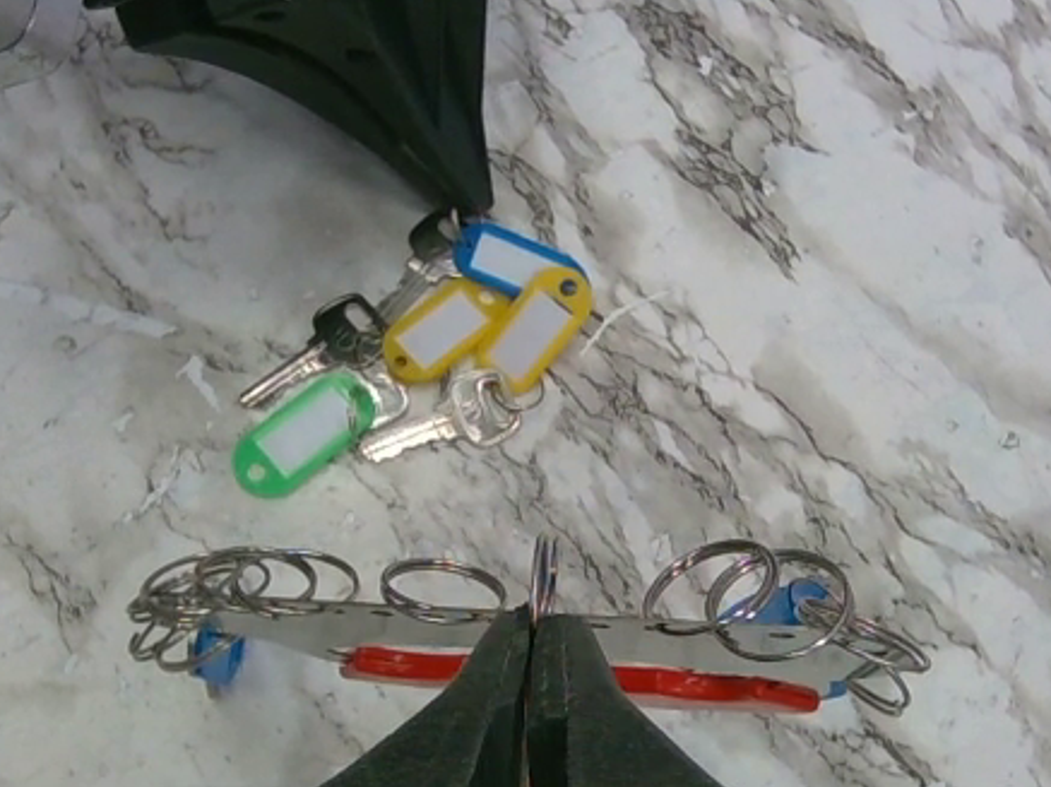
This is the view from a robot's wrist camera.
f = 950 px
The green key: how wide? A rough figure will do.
2 cm.

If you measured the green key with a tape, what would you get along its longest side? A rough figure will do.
5 cm.

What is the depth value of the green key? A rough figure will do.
30 cm.

